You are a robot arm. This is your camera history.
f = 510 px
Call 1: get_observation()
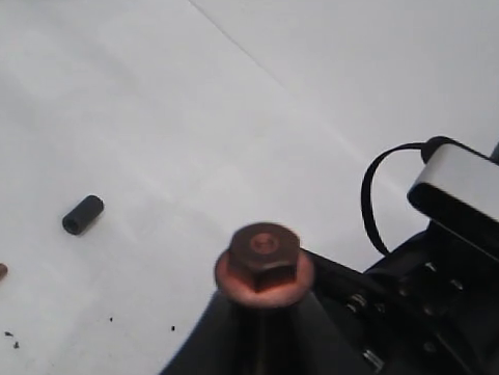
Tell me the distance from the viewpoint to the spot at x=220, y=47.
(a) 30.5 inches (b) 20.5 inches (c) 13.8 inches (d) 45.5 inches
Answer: (a) 30.5 inches
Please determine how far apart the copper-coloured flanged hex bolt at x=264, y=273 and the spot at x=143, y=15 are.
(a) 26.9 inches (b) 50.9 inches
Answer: (a) 26.9 inches
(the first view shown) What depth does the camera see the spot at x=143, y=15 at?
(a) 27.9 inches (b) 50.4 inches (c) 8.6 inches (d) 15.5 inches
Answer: (a) 27.9 inches
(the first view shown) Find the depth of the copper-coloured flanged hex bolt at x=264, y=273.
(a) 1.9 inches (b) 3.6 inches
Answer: (b) 3.6 inches
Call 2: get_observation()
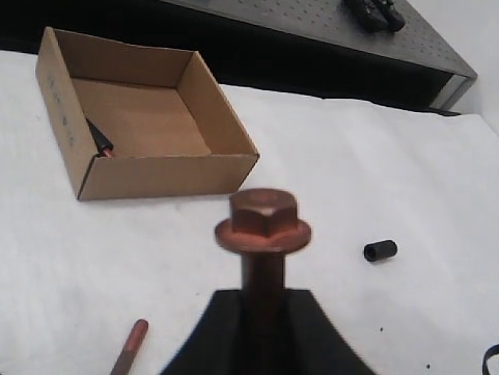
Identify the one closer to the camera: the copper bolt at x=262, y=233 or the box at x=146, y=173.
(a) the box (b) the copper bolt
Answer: (b) the copper bolt
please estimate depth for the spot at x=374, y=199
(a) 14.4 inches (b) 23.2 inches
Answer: (b) 23.2 inches
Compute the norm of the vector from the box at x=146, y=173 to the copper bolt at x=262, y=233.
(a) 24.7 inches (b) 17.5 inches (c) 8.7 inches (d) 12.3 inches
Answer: (d) 12.3 inches
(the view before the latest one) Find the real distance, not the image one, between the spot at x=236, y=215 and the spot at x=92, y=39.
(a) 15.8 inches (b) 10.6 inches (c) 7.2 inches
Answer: (b) 10.6 inches
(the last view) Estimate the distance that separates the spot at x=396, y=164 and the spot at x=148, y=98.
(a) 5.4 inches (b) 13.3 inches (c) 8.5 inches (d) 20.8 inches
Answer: (b) 13.3 inches
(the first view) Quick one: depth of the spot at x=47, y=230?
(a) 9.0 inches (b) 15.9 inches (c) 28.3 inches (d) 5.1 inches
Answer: (b) 15.9 inches
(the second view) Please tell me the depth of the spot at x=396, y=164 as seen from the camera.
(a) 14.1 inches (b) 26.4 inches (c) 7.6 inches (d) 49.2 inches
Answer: (b) 26.4 inches
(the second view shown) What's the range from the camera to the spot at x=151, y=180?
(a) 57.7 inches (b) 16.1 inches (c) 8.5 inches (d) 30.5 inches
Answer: (b) 16.1 inches
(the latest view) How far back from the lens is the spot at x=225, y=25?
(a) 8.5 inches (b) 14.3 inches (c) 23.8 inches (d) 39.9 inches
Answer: (c) 23.8 inches
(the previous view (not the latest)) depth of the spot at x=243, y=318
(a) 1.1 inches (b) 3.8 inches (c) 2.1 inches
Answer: (b) 3.8 inches
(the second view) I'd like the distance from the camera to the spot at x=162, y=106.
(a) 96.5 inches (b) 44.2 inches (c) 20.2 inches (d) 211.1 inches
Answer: (c) 20.2 inches
